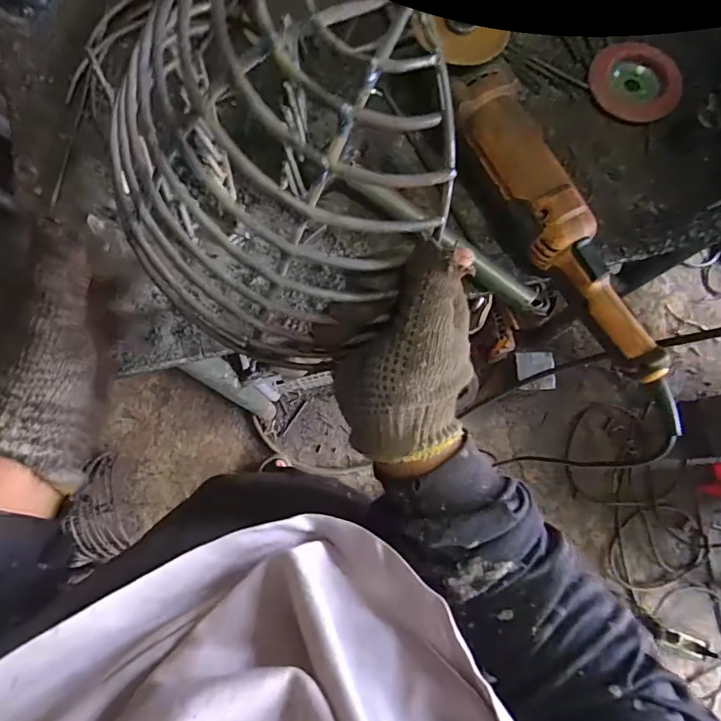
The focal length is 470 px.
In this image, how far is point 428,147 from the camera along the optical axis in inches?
18.89

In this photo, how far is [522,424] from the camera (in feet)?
4.15

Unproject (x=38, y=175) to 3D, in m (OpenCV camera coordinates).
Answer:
(-0.314, -0.180, 0.459)

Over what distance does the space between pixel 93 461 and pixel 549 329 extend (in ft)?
4.07

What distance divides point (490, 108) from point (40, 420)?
41.5 cm

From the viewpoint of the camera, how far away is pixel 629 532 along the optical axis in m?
1.25

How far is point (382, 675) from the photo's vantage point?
0.21 m

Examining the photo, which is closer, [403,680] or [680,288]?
[403,680]

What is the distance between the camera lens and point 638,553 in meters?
1.24

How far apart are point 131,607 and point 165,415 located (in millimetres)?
1165

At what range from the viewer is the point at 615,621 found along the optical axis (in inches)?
10.82

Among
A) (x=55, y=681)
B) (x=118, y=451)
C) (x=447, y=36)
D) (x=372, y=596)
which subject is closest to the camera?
(x=55, y=681)

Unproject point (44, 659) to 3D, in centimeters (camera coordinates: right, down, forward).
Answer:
(-12.3, 11.6, 18.4)

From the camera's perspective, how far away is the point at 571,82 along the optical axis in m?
0.50

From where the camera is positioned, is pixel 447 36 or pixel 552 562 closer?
pixel 552 562

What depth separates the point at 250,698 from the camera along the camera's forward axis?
16.6 cm

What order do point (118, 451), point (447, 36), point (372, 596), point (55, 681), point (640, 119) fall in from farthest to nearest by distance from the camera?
1. point (118, 451)
2. point (640, 119)
3. point (447, 36)
4. point (372, 596)
5. point (55, 681)

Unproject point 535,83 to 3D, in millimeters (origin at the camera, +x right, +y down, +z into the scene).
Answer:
(185, -292, 497)

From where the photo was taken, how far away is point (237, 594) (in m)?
0.23

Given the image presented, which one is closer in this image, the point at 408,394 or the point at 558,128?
the point at 408,394

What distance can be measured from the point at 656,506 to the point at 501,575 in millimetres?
1247

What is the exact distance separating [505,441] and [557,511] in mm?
219

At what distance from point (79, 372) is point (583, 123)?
0.52 m
